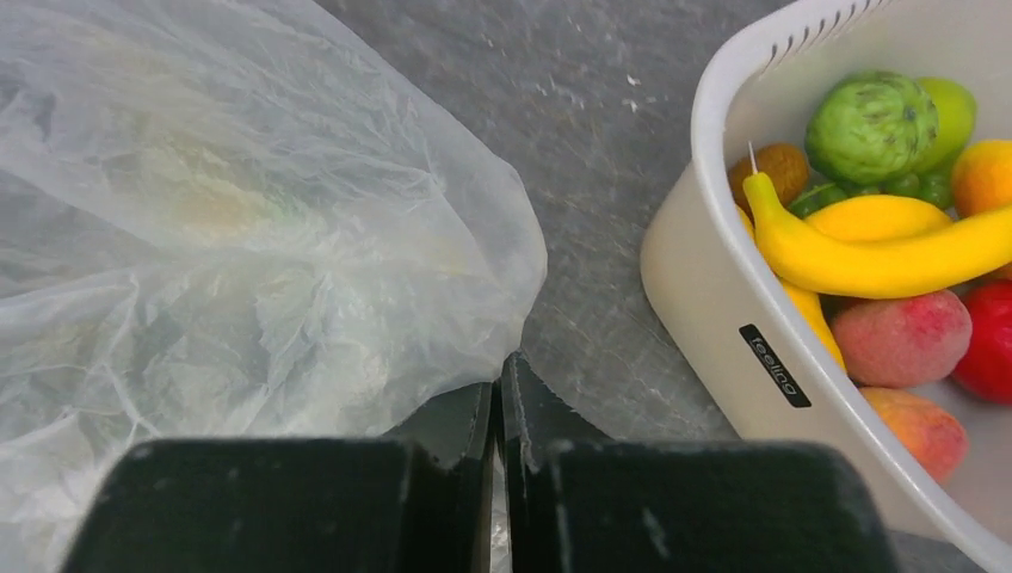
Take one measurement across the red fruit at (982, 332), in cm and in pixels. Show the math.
Actual size ≈ 7.1 cm
Endpoints: (982, 285), (982, 398)
Apparent size = 398 - 285 = 113 px
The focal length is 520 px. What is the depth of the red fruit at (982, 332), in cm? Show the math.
Depth = focal length × actual size / apparent size = 520 × 7.1 / 113 = 32.7 cm
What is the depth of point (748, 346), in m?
0.254
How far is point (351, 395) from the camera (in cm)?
16.4
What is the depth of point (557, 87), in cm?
40.4
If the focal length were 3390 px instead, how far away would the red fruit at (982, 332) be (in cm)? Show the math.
Depth = focal length × actual size / apparent size = 3390 × 7.1 / 113 = 213.0 cm
